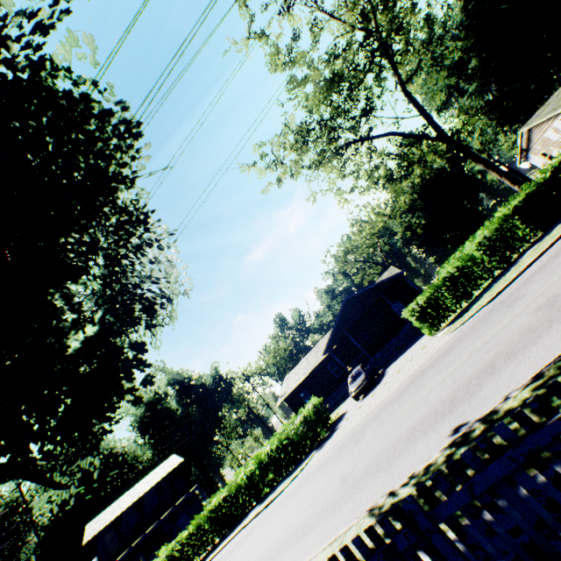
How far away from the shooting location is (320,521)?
816 centimetres

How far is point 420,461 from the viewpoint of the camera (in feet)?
20.8

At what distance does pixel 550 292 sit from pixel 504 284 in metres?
5.37

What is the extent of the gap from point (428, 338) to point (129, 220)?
59.1 feet

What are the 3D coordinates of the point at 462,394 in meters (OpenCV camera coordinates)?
(4.79, 2.99, 7.39)

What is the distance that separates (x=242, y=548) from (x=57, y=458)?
9.21 metres

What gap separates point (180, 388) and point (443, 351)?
264 feet

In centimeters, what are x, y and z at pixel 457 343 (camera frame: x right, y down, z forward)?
(735, 261, 1167)

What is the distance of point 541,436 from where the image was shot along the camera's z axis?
2.43 meters

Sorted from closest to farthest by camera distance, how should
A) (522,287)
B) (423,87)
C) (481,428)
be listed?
(481,428), (522,287), (423,87)

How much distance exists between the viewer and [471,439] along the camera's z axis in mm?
5211

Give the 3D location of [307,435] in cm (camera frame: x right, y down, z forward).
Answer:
(183, 1059, 1920)

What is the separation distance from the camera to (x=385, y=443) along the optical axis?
29.5 feet

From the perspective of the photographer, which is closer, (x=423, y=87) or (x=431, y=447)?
(x=431, y=447)

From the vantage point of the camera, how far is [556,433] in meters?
2.39

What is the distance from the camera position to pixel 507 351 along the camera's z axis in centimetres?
726

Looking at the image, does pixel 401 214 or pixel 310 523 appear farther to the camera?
pixel 401 214

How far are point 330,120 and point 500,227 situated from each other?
14.1m

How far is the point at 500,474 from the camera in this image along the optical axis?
2521mm

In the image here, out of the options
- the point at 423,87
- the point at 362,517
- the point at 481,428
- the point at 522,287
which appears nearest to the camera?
the point at 481,428

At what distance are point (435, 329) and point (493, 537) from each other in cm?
1545

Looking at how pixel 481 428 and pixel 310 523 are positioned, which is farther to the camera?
pixel 310 523

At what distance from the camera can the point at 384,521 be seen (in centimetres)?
291
